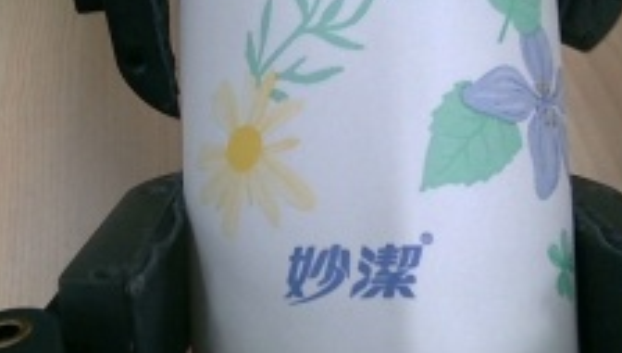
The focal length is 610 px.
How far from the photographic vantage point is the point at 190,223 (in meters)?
0.083

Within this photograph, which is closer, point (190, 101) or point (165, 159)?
point (190, 101)

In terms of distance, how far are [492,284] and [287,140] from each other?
29 mm

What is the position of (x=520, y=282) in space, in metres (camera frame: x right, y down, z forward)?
(0.025, 0.013, 0.071)

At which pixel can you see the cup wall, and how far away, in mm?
(356, 129), 70 mm

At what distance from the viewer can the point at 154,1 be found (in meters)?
0.102

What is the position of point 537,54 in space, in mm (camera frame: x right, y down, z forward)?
(29, -15, 76)

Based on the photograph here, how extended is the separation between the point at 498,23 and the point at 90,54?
0.645 feet

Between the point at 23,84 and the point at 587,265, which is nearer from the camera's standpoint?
the point at 587,265

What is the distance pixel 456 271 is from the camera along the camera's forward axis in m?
0.069

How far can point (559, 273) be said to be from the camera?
0.246ft

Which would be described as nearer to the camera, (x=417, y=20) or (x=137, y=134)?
(x=417, y=20)

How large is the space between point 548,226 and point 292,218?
3.2 cm

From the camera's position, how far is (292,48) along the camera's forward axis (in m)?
0.072

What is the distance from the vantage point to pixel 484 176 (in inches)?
2.77

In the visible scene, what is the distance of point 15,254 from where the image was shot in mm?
199

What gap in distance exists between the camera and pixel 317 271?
0.229 ft
